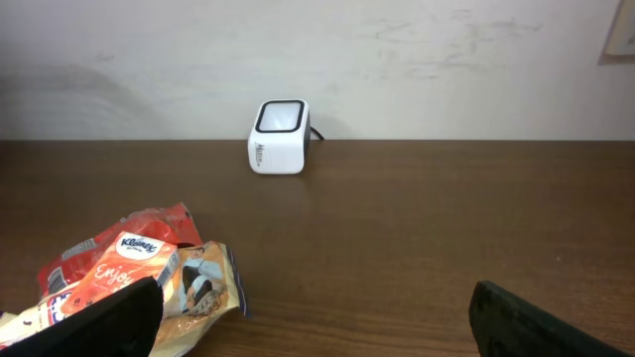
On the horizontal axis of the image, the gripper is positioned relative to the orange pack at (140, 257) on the right.
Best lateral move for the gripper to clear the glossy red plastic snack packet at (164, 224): right.
